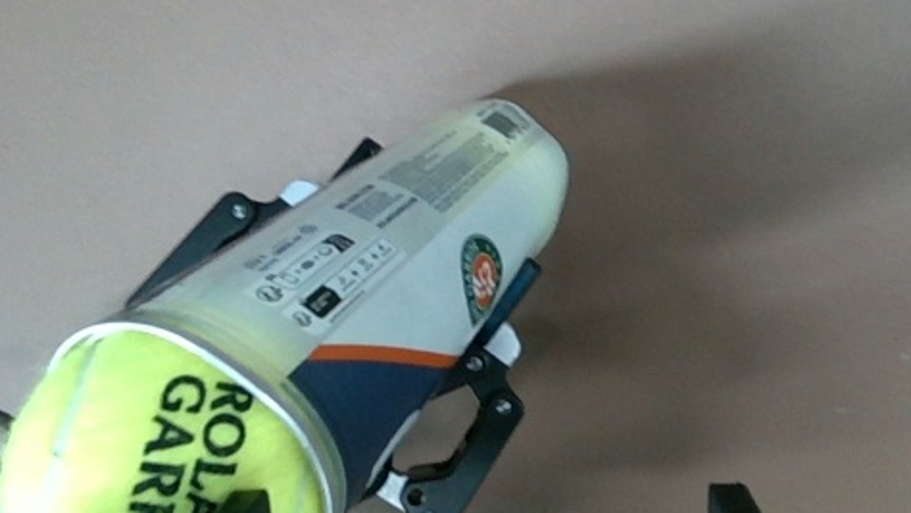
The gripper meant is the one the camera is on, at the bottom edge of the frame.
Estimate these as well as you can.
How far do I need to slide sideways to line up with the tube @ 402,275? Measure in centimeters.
left by 2.2 centimeters

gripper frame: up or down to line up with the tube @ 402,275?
up

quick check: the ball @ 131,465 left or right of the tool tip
left

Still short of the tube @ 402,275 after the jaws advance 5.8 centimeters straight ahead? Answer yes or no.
no

